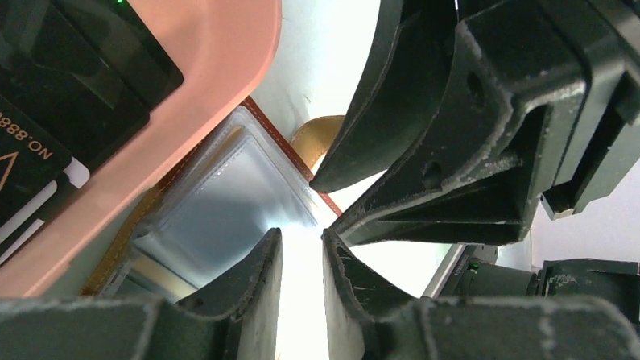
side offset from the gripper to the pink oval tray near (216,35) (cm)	3.3 left
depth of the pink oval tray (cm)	13.4
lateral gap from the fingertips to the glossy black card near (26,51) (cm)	7.4 left
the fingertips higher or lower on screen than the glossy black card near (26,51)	lower
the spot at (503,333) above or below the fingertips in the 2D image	below
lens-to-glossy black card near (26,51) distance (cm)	9.3
